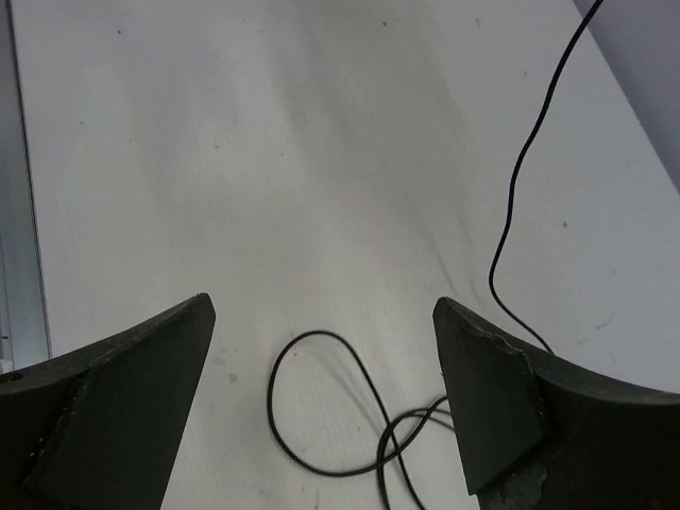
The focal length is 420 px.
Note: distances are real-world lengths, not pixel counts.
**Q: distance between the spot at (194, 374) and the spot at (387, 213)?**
The distance is about 27.8 centimeters.

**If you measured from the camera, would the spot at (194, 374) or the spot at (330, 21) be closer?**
The spot at (194, 374) is in front.

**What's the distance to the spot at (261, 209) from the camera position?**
I'd say 34.5 centimeters.

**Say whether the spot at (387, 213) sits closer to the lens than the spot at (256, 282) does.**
no

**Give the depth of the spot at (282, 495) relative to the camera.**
Looks like 27.8 centimeters.

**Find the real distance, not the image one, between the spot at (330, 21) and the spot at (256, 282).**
It's about 30.5 centimeters.

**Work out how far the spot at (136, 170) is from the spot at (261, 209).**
About 10.1 centimeters apart.

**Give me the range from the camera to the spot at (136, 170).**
Approximately 32.3 centimeters.

